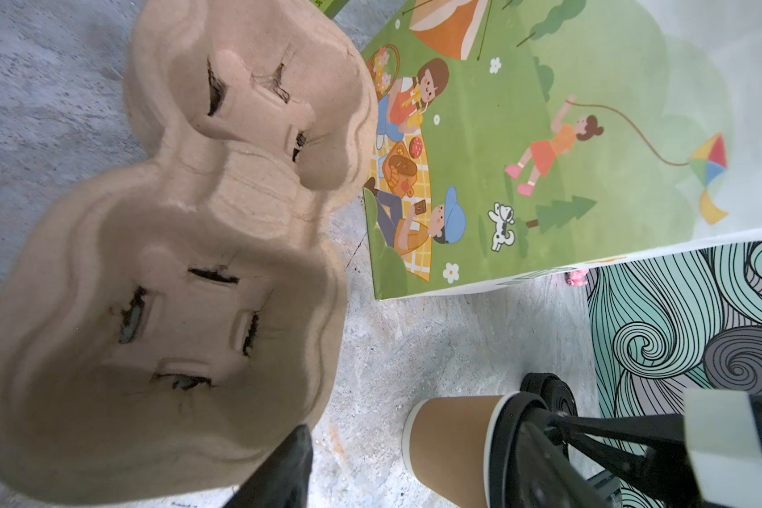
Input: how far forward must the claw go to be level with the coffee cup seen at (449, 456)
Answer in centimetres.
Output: 7.1 centimetres
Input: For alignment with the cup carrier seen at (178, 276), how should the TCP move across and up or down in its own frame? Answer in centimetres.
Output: Left by 10.8 centimetres, then up by 2.1 centimetres
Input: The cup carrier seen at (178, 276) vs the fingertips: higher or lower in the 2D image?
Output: Higher
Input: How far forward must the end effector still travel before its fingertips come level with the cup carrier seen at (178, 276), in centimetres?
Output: 6.2 centimetres
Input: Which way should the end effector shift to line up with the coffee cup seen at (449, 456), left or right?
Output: Right
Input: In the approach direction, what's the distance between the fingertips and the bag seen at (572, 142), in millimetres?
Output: 104 millimetres
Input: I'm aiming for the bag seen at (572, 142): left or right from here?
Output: Right
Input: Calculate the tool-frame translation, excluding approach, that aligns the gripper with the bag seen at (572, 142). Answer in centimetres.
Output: Right by 8.4 centimetres, then up by 7.1 centimetres
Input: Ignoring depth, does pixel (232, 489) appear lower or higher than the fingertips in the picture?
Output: Lower
